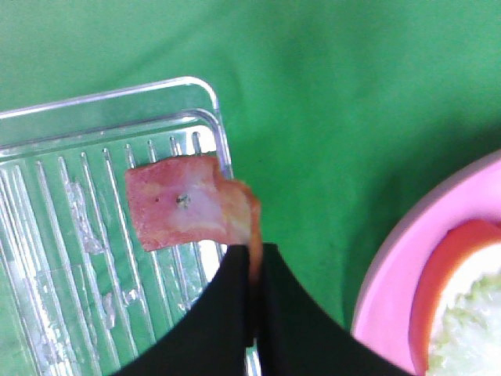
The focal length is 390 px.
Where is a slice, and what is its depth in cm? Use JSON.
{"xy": [183, 201], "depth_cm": 18.7}
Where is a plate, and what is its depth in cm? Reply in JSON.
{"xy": [468, 195], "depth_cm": 17.4}
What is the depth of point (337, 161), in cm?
18.5
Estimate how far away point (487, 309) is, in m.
0.170
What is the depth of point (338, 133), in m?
0.182
